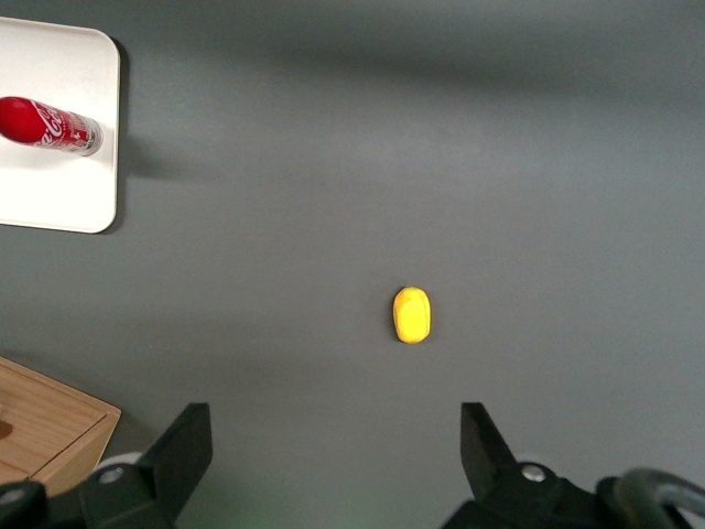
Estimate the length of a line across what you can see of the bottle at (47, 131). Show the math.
Real size: about 4.9 cm
Edges: (44, 147), (54, 107)
Size in the image = sqrt((54 - 44)^2 + (147 - 107)^2) = 41 px
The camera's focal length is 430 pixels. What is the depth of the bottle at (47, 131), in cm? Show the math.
Distance from the camera = focal length * real size / size in the image = 430 * 4.9 / 41 = 51.4 cm
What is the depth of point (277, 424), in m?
0.641
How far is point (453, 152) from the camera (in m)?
0.593
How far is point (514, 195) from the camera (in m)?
0.605
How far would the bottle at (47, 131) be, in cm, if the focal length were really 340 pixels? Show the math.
Distance from the camera = focal length * real size / size in the image = 340 * 4.9 / 41 = 40.6 cm
